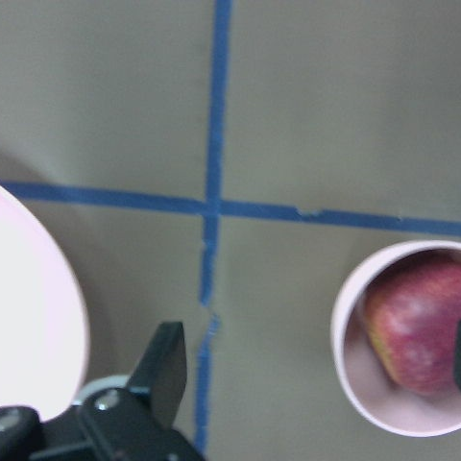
the apple or the bowl at (400, 412) closer to end-of-arm tool: the apple
